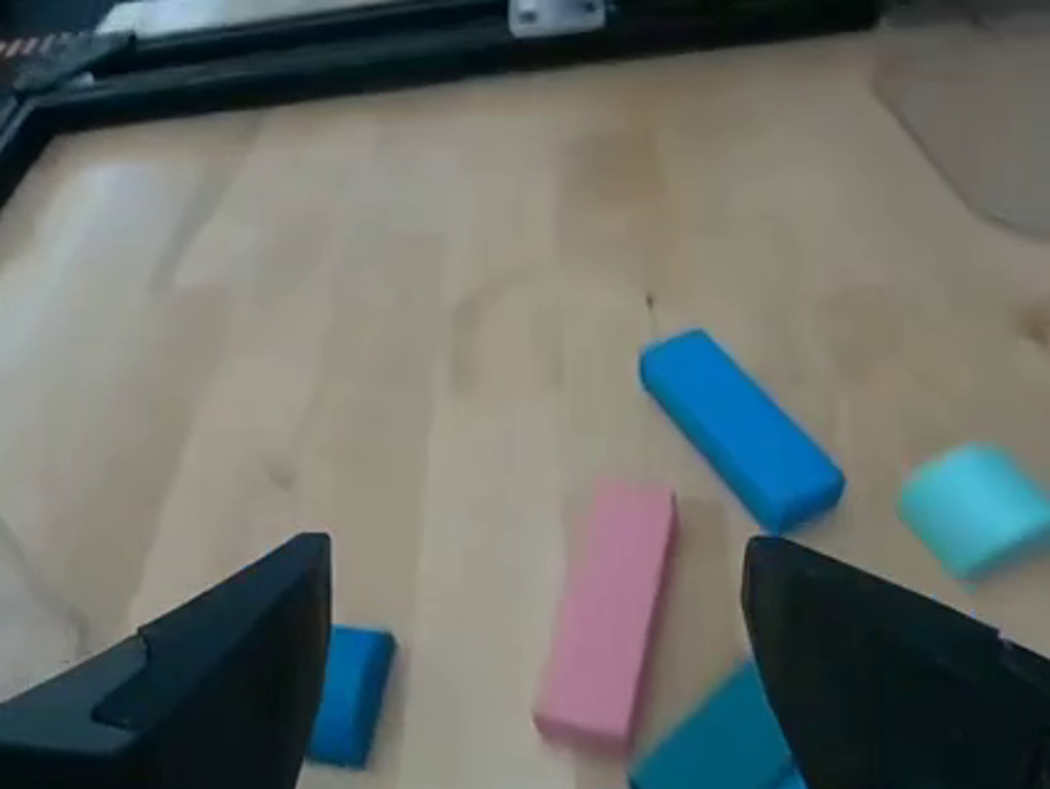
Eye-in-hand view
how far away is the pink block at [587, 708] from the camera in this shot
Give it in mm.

200mm

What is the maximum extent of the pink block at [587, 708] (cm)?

7.6cm

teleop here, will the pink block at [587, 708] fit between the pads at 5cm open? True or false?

True

